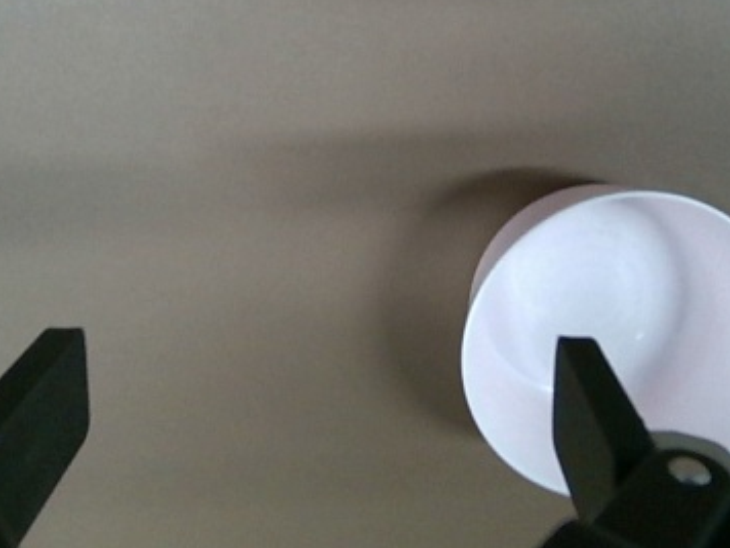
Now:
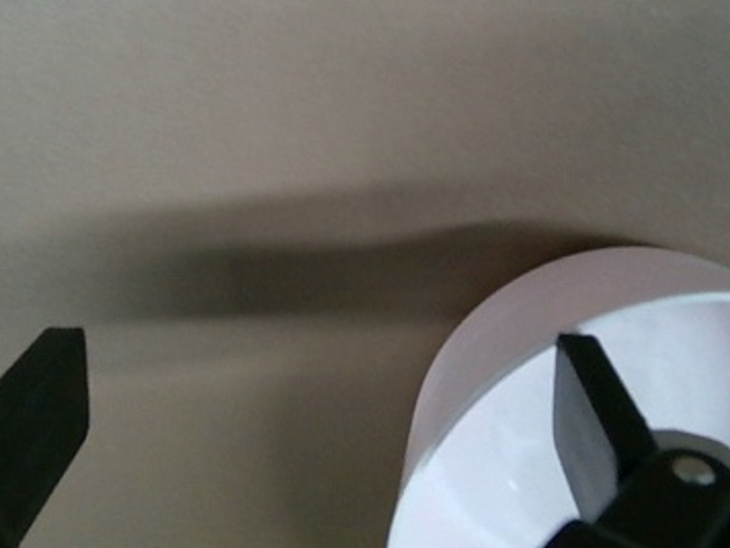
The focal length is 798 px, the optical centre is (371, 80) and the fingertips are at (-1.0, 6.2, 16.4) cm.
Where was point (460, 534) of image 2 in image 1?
[496, 367]
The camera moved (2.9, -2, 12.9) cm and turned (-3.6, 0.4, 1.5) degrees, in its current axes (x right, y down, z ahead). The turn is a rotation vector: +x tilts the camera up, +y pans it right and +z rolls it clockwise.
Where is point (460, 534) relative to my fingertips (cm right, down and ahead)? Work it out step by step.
Match in image 1: (496, 367)
Lens distortion: small
Corrected for the turn = (496, 367) rotated by (3.6, -0.4, -1.5) degrees = (495, 308)
Shift in y = 308 - 534 = -226 px
Pixels from centre = 308 - 80 = 228 px
Depth = (focal length * move down - pixels from centre * move ahead) / shift = (798 * (-2) - 228 * 12.9) / (-226) = (-1596 - 2941.2) / (-226) = -4537.2 / (-226) = 20.1 cm
Right of the camera: about 2.3 cm
Down from the camera: about 11.6 cm
Offset = (right, down, depth) - fingertips = (2.3, 11.6, 20.1) - (-1.0, 6.2, 16.4) = (3.3, 5.4, 3.7) cm
Between the fingers? no
